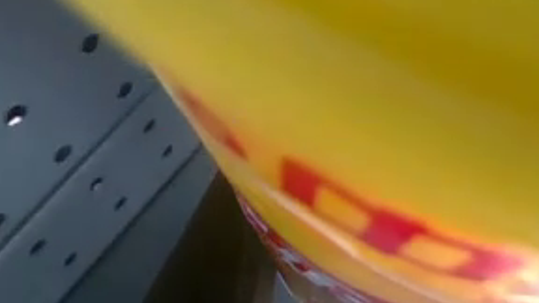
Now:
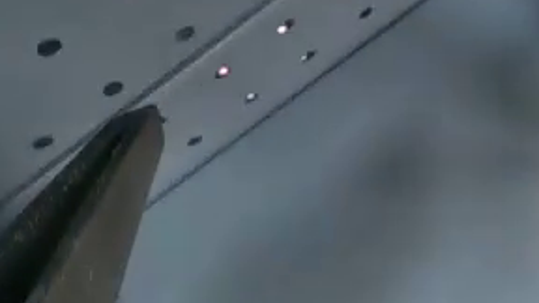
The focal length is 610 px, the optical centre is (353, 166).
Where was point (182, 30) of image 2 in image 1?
out of view
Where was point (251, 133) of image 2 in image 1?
out of view
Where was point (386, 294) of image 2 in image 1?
out of view
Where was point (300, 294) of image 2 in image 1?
out of view
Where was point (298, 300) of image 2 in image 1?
out of view
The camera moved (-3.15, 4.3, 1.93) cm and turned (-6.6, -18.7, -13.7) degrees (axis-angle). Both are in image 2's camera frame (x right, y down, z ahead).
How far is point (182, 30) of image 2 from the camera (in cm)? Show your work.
Same point in image 1: out of view, so can't triangulate
Estimated depth: about 16.3 cm
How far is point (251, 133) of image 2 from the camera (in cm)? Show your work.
Same point in image 1: out of view, so can't triangulate
Estimated depth: about 21.8 cm
